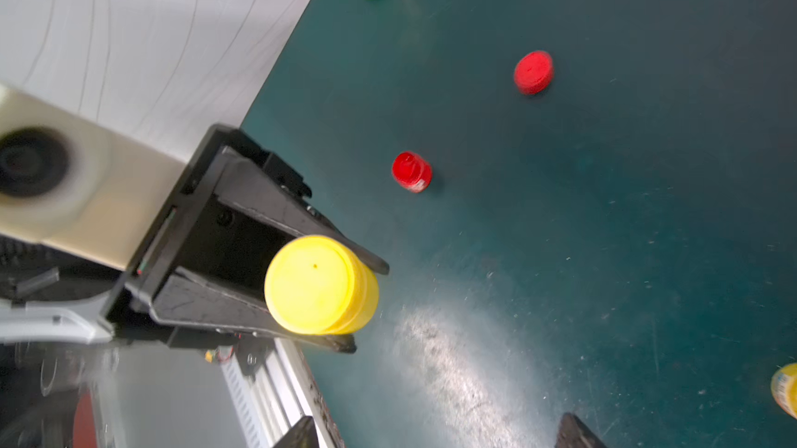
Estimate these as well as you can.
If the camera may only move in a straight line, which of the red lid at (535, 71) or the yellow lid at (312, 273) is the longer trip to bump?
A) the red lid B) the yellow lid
A) the red lid
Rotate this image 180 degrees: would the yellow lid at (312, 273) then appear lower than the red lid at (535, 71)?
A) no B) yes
A) no
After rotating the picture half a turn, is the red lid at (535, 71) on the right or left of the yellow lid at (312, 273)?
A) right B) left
B) left
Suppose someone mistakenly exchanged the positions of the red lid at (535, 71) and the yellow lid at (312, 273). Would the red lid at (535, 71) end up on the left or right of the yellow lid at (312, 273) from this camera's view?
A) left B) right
A) left
